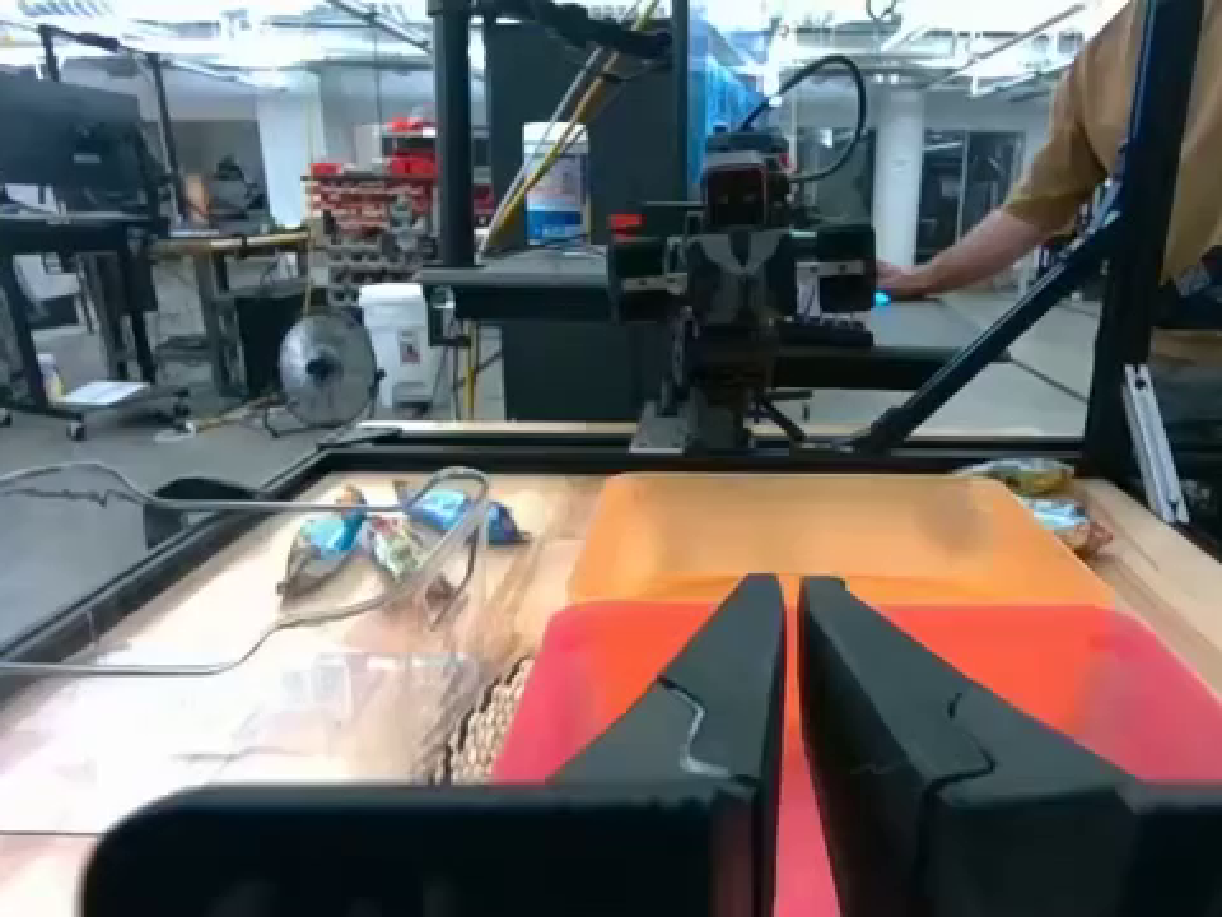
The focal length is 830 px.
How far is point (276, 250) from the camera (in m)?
3.790
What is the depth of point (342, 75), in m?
4.136
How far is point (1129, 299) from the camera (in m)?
0.710
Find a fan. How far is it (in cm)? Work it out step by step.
Location: (327, 352)
Opposite edges: (280, 382), (374, 358)
Size in pixels = sqrt((374 - 280)**2 + (382 - 358)**2) = 97 px
Actual size ~ 39.8 cm
Depth = focal length * actual size / size in pixels = 830 * 39.8 / 97 = 340.6 cm
